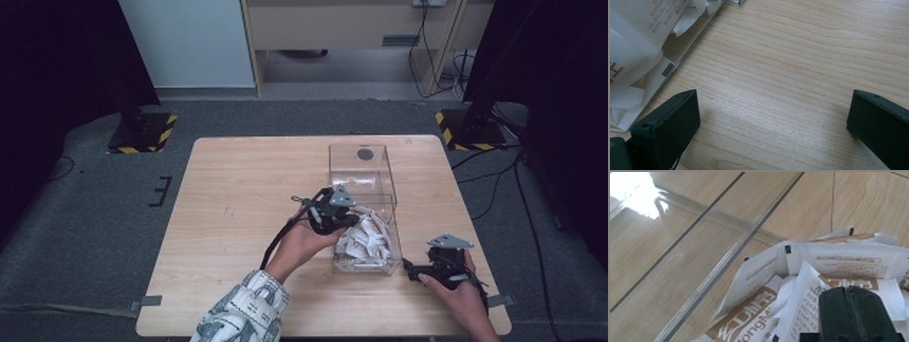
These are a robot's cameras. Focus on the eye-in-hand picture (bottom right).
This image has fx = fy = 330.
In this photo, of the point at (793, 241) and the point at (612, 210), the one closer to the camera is the point at (793, 241).
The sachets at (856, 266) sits 182 mm from the camera.
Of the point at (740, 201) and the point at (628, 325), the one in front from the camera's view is the point at (740, 201).
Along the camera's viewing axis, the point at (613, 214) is 316 mm out.
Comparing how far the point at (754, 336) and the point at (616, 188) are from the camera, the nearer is the point at (754, 336).
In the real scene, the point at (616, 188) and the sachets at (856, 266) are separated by 245 mm, point to point.
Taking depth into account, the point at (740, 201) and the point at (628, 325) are 139 mm apart.
